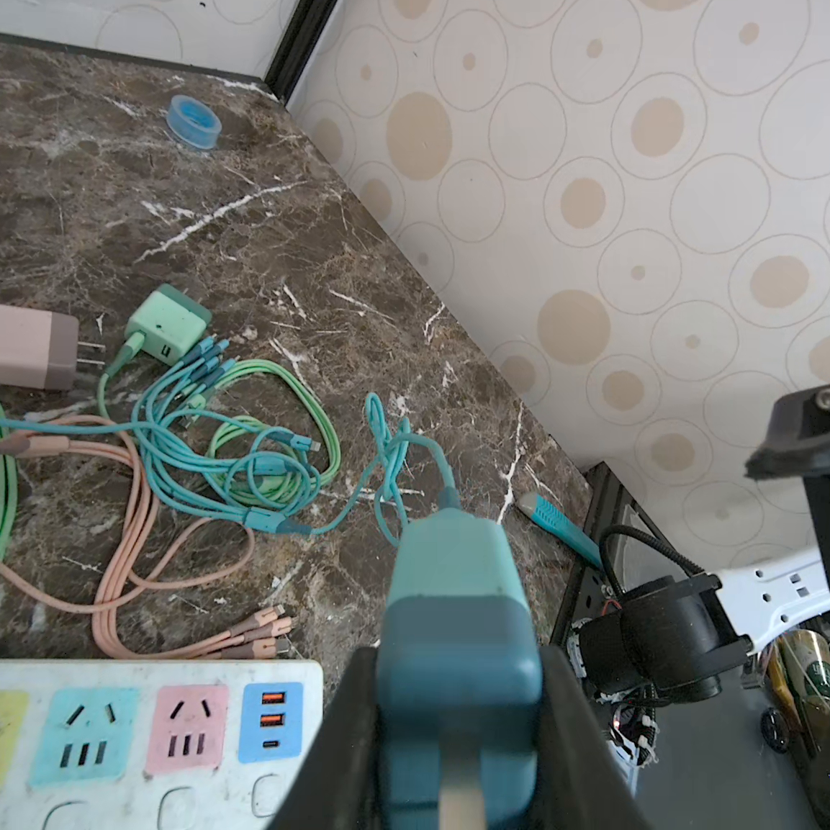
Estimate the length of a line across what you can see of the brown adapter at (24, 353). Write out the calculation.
Real size ≈ 4.4 cm
Edge pixels: (20, 386), (30, 309)
Size in the image = √((30 - 20)² + (386 - 309)²) = 78 px
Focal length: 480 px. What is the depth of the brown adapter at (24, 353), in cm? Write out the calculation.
Depth = focal length · real size / size in the image = 480 · 4.4 / 78 = 27.1 cm
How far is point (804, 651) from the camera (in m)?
0.78
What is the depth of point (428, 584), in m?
0.09
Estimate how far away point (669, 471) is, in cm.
71.9
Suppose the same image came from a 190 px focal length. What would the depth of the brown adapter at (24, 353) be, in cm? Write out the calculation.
Depth = focal length · real size / size in the image = 190 · 4.4 / 78 = 10.7 cm
